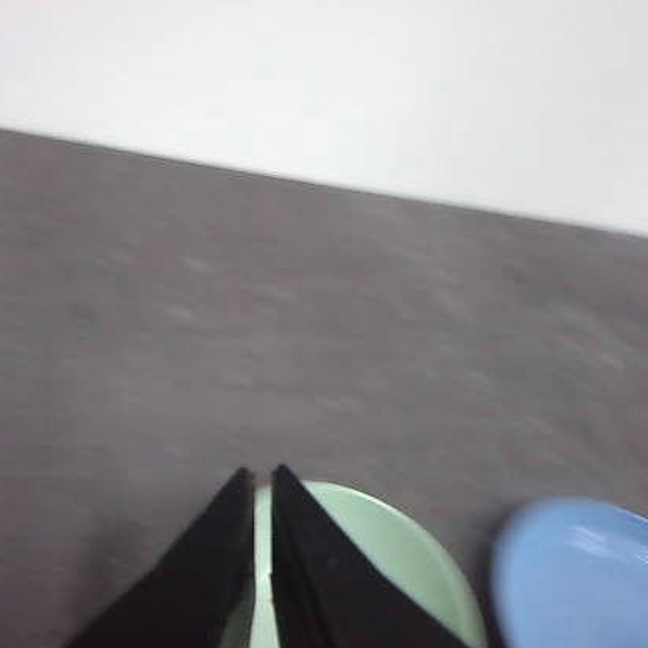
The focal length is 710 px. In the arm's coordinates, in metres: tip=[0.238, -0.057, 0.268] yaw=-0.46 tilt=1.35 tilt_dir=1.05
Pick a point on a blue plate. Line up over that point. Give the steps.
Blue plate: at (619, 600)
Where the gripper would land: below the picture
Offset right in the picture ≈ 0.291 m
Offset up in the picture ≈ 0.189 m
Picture right, in the arm's axes = (cos(yaw), sin(yaw)) = (cos(-0.46), sin(-0.46)) = (0.896, -0.444)
Picture up, in the arm's axes = (-sin(yaw), cos(yaw)) = (0.444, 0.896)
Move = offset right × picture right + offset up × picture up = 0.291 × (0.896, -0.444) + 0.189 × (0.444, 0.896) = (0.345, 0.040) m
Target = tip + move = (0.238, -0.057) + (0.345, 0.040) = (0.583, -0.017) m
Length of the move = √(0.345² + 0.040²) = 0.347 m
Lined up to begin with (within 0.02 m)? 0.347 ≥ 0.02, so no
